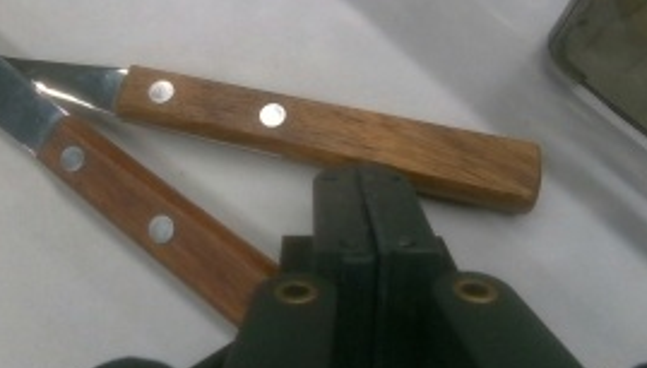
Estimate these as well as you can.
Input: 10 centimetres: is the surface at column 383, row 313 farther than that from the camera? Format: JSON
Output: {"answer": false}
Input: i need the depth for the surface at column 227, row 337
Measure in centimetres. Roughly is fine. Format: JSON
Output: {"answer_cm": 11}
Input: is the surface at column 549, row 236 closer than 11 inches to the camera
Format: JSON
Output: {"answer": true}
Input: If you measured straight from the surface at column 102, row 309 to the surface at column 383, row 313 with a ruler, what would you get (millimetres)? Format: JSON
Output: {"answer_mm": 73}
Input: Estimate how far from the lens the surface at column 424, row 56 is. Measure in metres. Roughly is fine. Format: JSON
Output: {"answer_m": 0.14}
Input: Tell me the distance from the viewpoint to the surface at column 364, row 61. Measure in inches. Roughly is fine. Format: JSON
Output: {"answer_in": 5}
